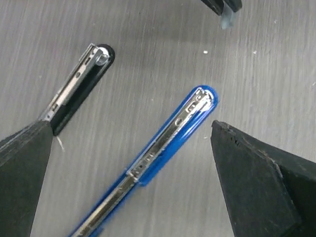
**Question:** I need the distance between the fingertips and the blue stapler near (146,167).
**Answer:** 7.6 inches

